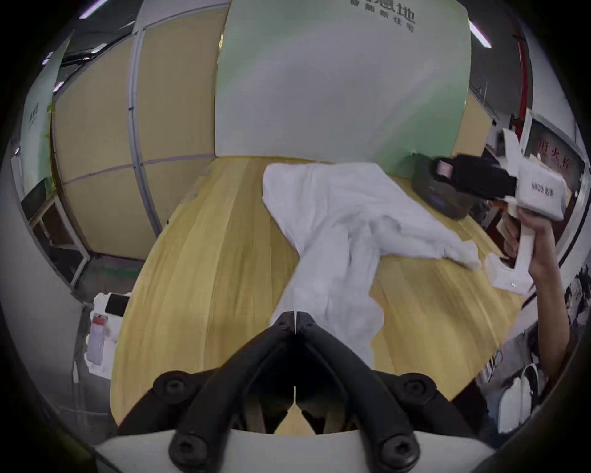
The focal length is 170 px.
How much farther than point 245,351 is point 305,242 from the camera, in centimeters? Round it. Just the number. 23
How much farther than point 221,196 is point 450,219 from the camera, in centimeters? Round it. Just the number. 11
How much farther than point 321,84 is point 154,159 from the camera, in centimeters? Round it. Just the number. 9
what depth is point 391,115 at
Give it in centimeters. Round it. Just the number. 53
What's the straight distance from point 245,351 over to point 305,242, in centimeters? Round it. Just the number. 23
Work out how far point 321,84 is from point 450,219. Give it in centimeters. Round it. Just the number. 68
